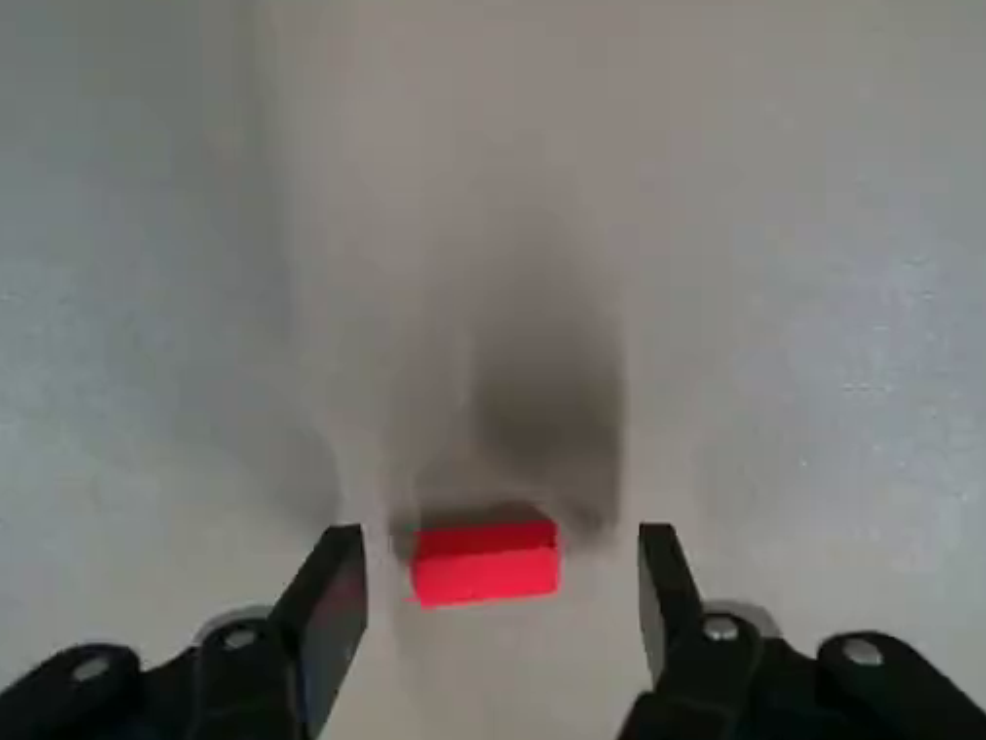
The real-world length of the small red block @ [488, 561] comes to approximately 3.2 cm.
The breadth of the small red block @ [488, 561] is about 1.6 cm.
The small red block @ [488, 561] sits 16.0 cm from the camera.
